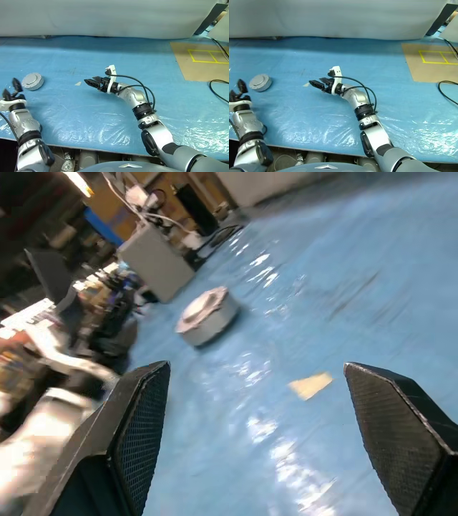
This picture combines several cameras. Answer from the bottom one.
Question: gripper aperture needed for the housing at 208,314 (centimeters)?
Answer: 8.5 centimeters

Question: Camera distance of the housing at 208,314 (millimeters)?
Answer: 360 millimeters

